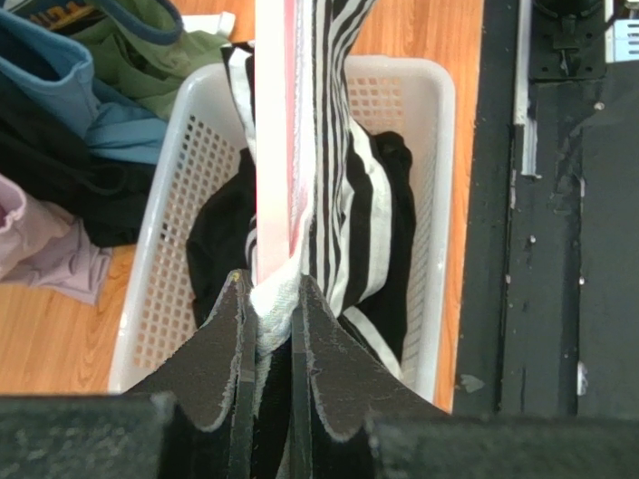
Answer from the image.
Tell me the distance between the camera and the spot at x=179, y=181. Measure in mm. Just the number.
557
closer one? the spot at x=391, y=368 / the spot at x=480, y=144
spot at x=391, y=368
Along the viewing direction, how far away is the spot at x=547, y=13, in mm? Just the number.
612
